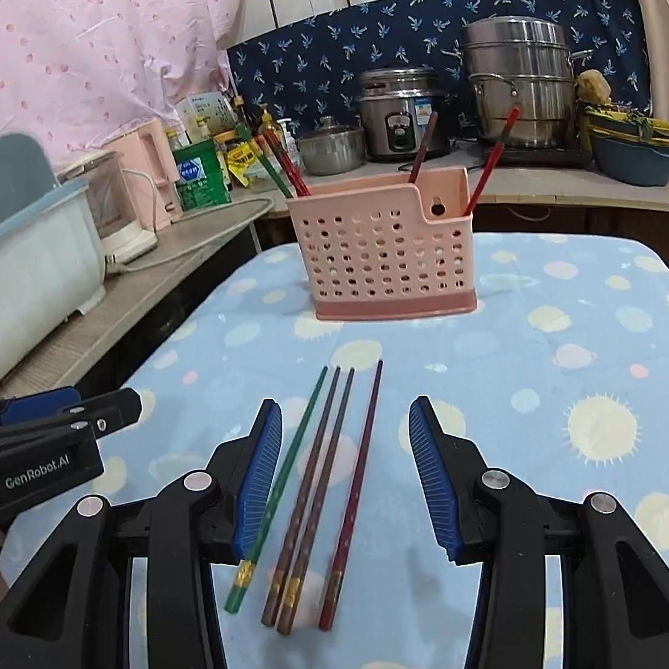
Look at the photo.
Prompt: What distance separates the pink utensil basket at (388, 245) from the dark red chopstick at (277, 150)?
Response: About 6.6 in.

Prompt: What's the z-distance of the pink utensil basket at (388, 245) from the camera?
Response: Roughly 14.3 in.

Prompt: Would a 5 in slot accommodate the pink utensil basket at (388, 245) widthwise?
Response: No.

